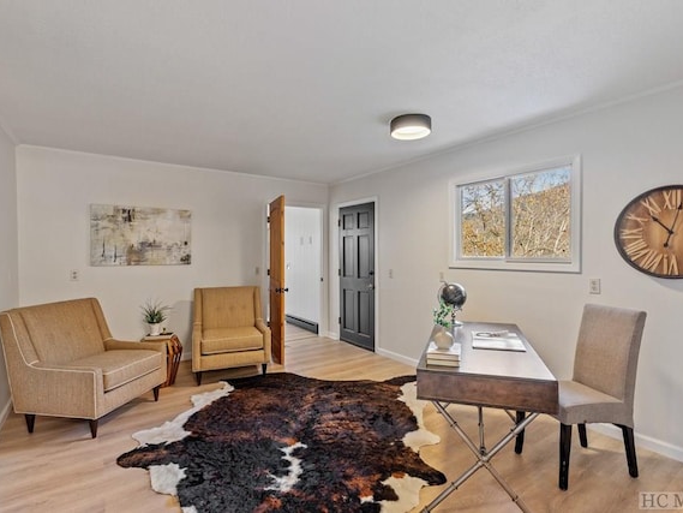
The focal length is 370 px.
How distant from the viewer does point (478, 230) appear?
151 inches

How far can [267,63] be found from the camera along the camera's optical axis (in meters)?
2.14

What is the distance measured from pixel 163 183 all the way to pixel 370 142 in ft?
8.52

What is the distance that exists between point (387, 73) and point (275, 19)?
2.64ft

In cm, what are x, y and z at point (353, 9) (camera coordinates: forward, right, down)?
(167, 5, -111)

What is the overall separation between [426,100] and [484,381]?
195cm

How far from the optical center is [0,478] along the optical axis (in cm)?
220

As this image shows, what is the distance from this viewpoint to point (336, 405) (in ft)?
10.7

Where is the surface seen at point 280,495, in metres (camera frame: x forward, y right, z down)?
(2.03, -0.34, 1.31)

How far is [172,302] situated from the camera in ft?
14.9

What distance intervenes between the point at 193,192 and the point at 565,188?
13.4 ft

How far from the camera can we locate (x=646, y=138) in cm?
263

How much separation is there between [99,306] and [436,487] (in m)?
3.49

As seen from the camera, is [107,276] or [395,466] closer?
[395,466]

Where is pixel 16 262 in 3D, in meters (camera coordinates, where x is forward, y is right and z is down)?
(3.57, -3.19, 0.06)

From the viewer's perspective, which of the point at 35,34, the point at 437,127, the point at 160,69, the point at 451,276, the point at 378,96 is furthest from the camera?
the point at 451,276

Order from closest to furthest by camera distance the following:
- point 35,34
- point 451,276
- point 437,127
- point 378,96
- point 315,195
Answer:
point 35,34
point 378,96
point 437,127
point 451,276
point 315,195

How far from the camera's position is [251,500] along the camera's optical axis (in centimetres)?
199

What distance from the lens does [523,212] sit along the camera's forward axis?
3473mm

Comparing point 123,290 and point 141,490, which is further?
point 123,290

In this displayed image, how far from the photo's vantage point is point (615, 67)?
2254mm

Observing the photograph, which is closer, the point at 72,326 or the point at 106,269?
the point at 72,326

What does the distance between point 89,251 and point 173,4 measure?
11.0ft
